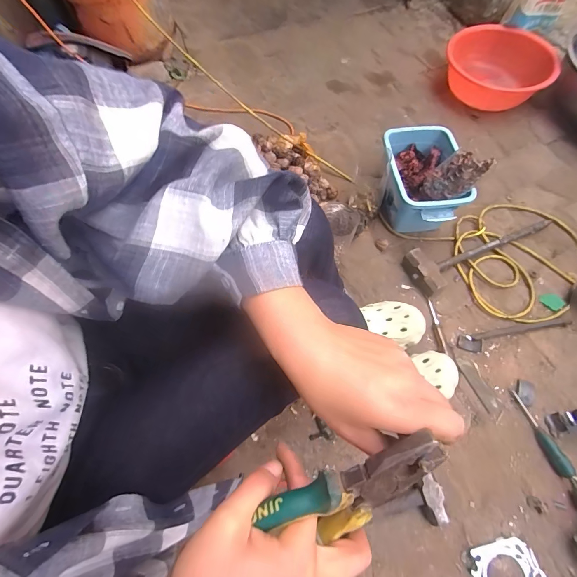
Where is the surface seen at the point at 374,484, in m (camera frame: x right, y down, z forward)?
(0.056, 0.128, 0.215)

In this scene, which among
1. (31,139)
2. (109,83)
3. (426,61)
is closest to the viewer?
(31,139)

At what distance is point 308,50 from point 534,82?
799 millimetres

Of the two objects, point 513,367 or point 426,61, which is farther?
point 426,61

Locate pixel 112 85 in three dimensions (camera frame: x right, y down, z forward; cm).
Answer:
(-13.3, -15.3, 24.9)

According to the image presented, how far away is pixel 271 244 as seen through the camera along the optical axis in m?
0.271

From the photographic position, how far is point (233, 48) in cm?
133.3

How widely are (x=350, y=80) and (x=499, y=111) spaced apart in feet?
1.687

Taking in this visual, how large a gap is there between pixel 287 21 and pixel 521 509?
5.830 ft

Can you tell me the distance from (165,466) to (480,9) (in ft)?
5.555

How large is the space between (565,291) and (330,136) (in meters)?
0.805

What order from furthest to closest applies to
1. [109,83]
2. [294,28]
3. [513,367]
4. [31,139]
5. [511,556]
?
1. [294,28]
2. [513,367]
3. [511,556]
4. [109,83]
5. [31,139]

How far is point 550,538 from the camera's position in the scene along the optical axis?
2.042ft

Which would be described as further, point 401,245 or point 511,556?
point 401,245

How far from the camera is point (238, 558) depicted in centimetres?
19.7

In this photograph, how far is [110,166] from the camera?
0.236m

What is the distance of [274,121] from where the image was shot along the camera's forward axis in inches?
44.98

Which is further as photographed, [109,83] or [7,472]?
[109,83]

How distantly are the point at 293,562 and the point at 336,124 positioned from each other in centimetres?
117.3

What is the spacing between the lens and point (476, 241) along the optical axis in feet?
2.979

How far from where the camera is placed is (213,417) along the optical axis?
13.15 inches

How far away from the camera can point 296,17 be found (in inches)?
56.04

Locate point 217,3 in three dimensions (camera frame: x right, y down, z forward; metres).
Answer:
(-0.303, -1.213, 1.404)
